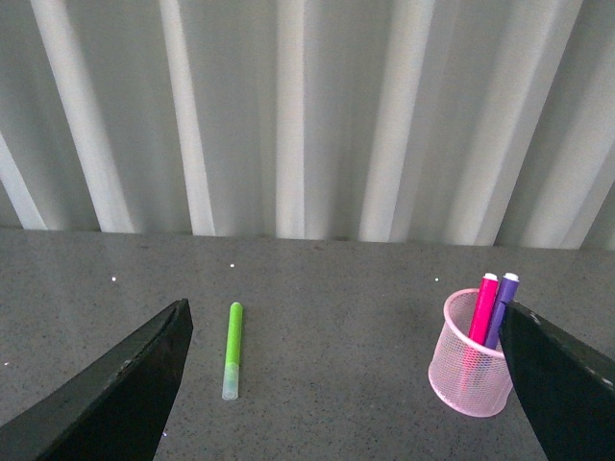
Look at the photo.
Give me the range from the camera to the point at (496,319).
A. 0.084 m
B. 0.041 m
C. 0.171 m
D. 0.349 m
D
Roughly how far is the point at (566,53) from the point at (496,319) in the actual scene?
A. 0.442 m
B. 0.292 m
A
Could you tell me how far apart the cup at (471,369) and the point at (225,334) really are?
A. 0.147 m
B. 0.276 m
B
From where this photo was taken, how far away is the cup at (471,369)?
A. 0.219 m
B. 0.357 m
C. 0.135 m
B
Now find how far the point at (545,400) is from the point at (578,159).
A. 0.211 m
B. 0.658 m
C. 0.373 m
D. 1.160 m
B
